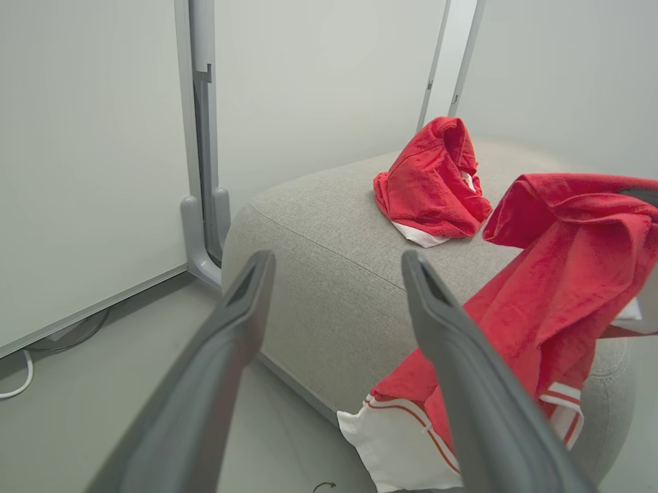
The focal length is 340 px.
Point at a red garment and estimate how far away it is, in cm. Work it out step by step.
Location: (427, 197)
Endpoints: (413, 137), (444, 237)
Span in pixels = sqrt((444 - 413)^2 + (237 - 137)^2) = 105 px
Physical span ≈ 13.0 cm
Distance = focal length * physical span / span in pixels = 340 * 13.0 / 105 = 42.1 cm
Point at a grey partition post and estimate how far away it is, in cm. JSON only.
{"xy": [473, 35], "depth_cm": 126.5}
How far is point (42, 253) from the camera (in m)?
0.52
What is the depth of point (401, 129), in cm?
138.5
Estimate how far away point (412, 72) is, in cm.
127.3
